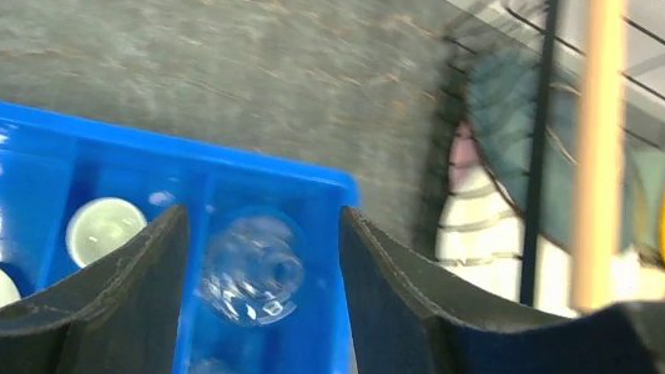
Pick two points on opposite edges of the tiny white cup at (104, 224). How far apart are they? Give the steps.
Real size ≈ 4.5 cm
Edges: (66, 245), (136, 207)
Apparent size = √((136 - 66)² + (245 - 207)²) = 80 px
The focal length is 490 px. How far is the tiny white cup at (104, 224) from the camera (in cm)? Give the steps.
Depth = focal length · real size / apparent size = 490 · 4.5 / 80 = 27.6 cm
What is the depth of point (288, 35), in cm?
41.6
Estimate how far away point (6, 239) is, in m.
0.305
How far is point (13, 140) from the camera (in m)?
0.287
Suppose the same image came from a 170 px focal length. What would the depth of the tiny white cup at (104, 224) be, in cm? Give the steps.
Depth = focal length · real size / apparent size = 170 · 4.5 / 80 = 9.6 cm
